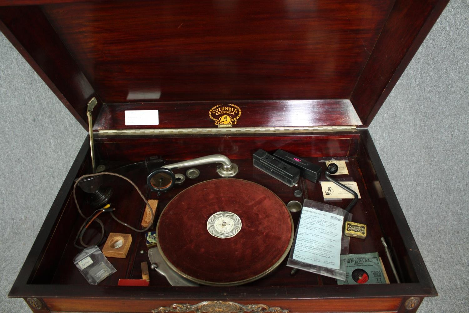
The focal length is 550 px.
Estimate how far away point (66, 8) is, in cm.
115.0
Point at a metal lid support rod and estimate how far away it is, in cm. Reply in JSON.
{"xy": [90, 128], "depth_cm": 133.3}
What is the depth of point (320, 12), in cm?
117.3
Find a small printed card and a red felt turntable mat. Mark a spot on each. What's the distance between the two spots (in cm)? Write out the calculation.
Small printed card: pixel (338, 191), depth ≈ 132.2 cm
Red felt turntable mat: pixel (225, 251), depth ≈ 116.9 cm
Gap across the image ≈ 29.3 cm
Depth gap = 132.2 − 116.9 = 15.3 cm
Distance = √(gap across the image² + depth gap²) = √(29.3² + 15.3²) = 33.1 cm
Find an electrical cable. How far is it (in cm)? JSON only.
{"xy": [103, 210], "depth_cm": 127.0}
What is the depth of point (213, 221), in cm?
122.8
